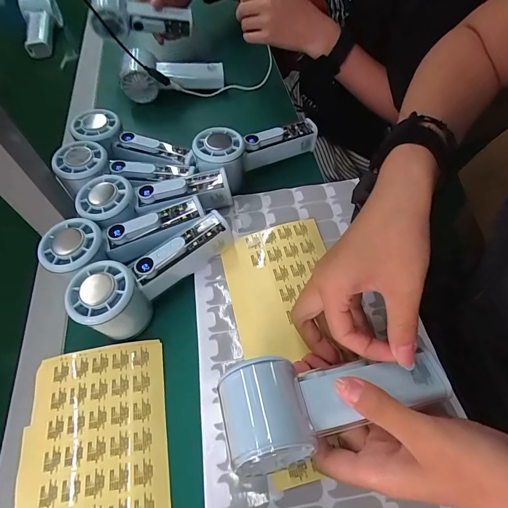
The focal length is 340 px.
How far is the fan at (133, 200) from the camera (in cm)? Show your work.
Opposite edges: (75, 205), (227, 181)
Real size: about 16.1 cm
Size in pixels = sqrt((227 - 75)^2 + (205 - 181)^2) = 154 px
Distance from the camera = focal length * real size / size in pixels = 340 * 16.1 / 154 = 35.5 cm
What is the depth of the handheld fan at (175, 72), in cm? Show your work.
Opposite edges: (120, 68), (224, 86)
Real size: about 16.1 cm
Size in pixels = sqrt((224 - 120)^2 + (86 - 68)^2) = 106 px
Distance from the camera = focal length * real size / size in pixels = 340 * 16.1 / 106 = 51.6 cm
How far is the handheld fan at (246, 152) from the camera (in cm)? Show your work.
Opposite edges: (191, 148), (317, 137)
Real size: about 15.1 cm
Size in pixels = sqrt((317 - 191)^2 + (148 - 137)^2) = 126 px
Distance from the camera = focal length * real size / size in pixels = 340 * 15.1 / 126 = 40.7 cm
